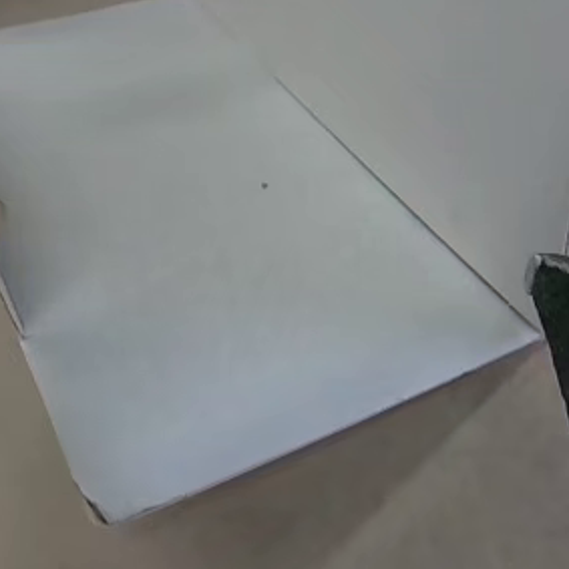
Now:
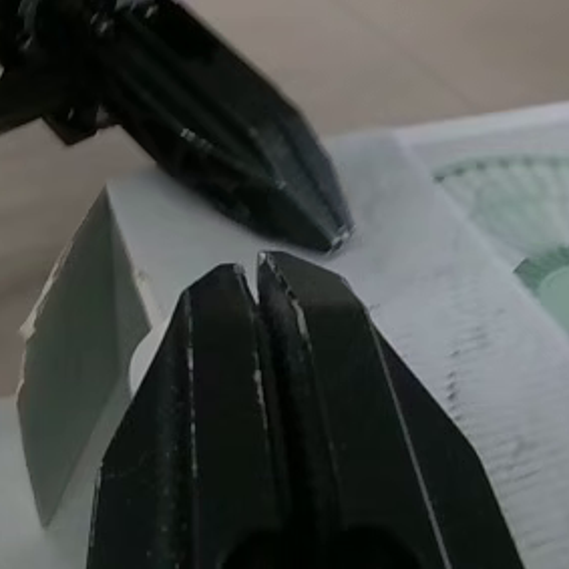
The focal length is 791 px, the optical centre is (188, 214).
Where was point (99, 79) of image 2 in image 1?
out of view
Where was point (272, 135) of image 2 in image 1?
out of view
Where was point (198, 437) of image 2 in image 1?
on the gripper
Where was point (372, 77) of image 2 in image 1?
out of view
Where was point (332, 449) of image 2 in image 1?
on the gripper
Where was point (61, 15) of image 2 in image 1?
out of view
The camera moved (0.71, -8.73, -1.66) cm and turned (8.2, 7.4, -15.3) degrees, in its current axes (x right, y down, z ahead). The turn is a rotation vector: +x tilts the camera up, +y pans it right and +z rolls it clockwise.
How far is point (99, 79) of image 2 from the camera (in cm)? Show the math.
In image 1: out of view, so can't triangulate
Estimated depth ~ 18.6 cm
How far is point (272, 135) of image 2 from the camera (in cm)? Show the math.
In image 1: out of view, so can't triangulate
Estimated depth ~ 17.0 cm
